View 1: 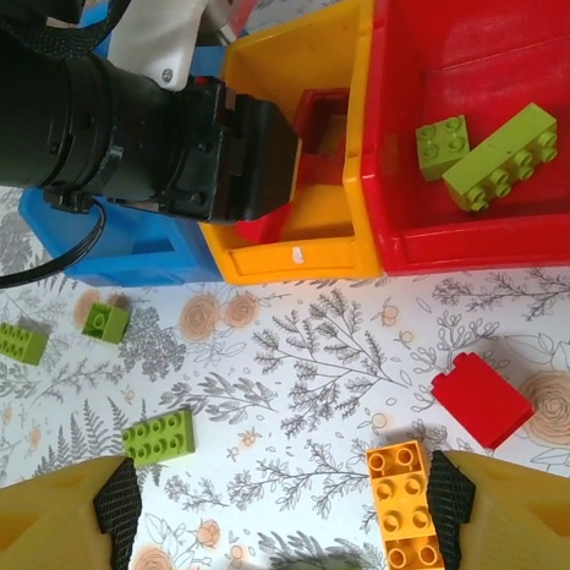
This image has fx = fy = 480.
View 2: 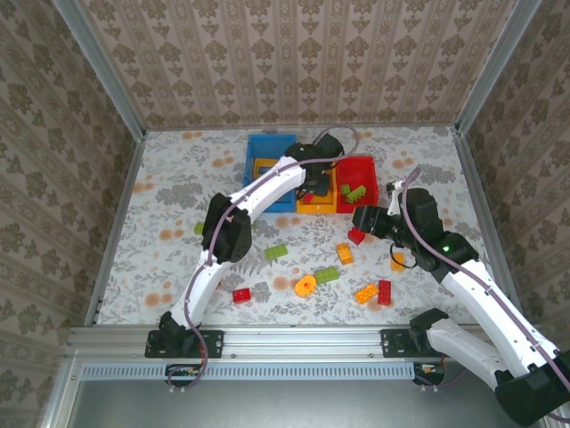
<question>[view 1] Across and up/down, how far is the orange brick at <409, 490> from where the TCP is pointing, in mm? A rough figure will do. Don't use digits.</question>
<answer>right by seventy millimetres; down by one hundred thirty-one millimetres</answer>
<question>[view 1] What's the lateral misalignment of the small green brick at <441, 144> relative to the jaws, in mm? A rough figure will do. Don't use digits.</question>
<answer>right by one hundred six millimetres</answer>
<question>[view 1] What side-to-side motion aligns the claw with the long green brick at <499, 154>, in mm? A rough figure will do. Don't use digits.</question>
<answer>right by one hundred twenty-eight millimetres</answer>
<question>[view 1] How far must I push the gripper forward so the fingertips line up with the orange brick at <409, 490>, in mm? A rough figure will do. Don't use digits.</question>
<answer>one hundred fifteen millimetres</answer>
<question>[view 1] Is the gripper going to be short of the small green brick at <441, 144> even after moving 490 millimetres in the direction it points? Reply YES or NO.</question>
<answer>NO</answer>
